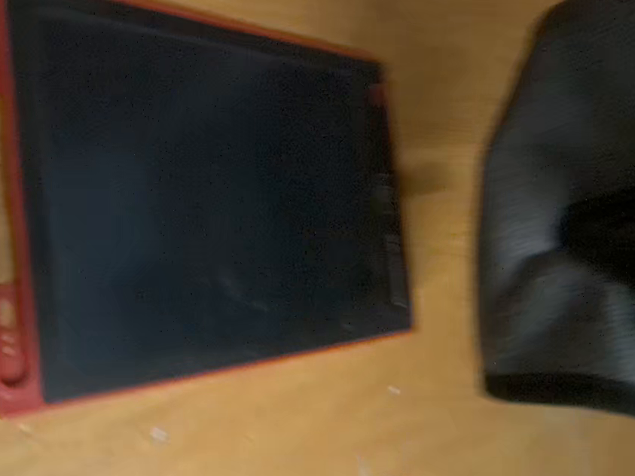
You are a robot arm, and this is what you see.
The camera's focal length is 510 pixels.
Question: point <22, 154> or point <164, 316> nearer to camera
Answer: I'd say point <22, 154>.

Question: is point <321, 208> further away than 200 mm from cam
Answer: Yes.

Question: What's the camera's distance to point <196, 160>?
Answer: I'd say 210 mm.

